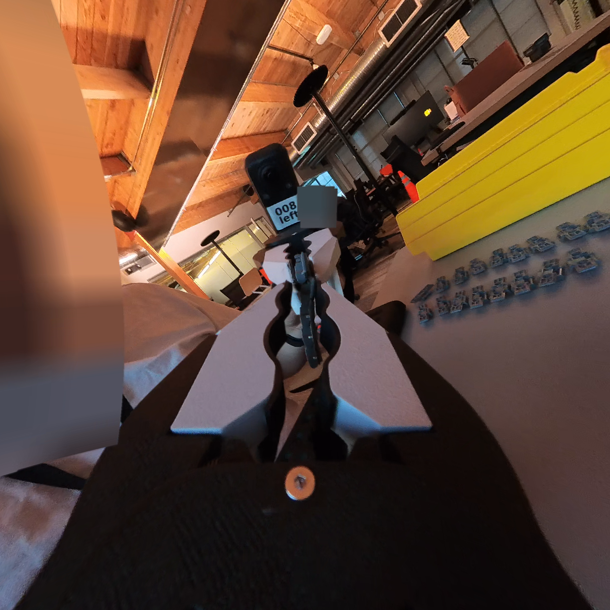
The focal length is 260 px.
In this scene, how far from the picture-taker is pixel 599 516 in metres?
0.108

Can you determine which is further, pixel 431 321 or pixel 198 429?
pixel 431 321

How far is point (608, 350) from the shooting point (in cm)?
15.3

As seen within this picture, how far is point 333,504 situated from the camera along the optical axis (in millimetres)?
47

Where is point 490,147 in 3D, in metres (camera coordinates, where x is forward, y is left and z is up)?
(0.455, -0.330, 0.280)

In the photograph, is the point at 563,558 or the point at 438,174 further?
the point at 438,174

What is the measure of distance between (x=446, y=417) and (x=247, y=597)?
0.055 m

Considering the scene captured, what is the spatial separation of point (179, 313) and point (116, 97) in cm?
357.1

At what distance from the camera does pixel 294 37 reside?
3.870 meters

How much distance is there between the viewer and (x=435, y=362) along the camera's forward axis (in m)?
0.243

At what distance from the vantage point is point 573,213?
281 millimetres

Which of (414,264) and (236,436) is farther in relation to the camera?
(414,264)

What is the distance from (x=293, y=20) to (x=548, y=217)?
4877mm

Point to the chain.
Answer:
(308, 330)

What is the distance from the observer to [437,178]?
0.518 meters

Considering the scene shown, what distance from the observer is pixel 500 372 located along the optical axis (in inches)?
7.47

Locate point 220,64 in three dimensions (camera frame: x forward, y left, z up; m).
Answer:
(2.776, 0.915, 2.604)

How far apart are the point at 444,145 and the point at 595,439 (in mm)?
1542
